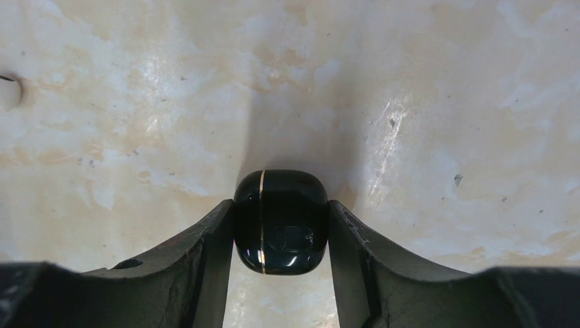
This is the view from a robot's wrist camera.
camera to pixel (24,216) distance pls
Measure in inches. 7.1 inches
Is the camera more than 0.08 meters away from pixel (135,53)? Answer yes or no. Yes
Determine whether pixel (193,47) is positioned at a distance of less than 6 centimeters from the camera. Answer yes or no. No
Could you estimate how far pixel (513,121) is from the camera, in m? 0.132 meters
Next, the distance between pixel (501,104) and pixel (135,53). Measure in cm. 17.1 centimeters
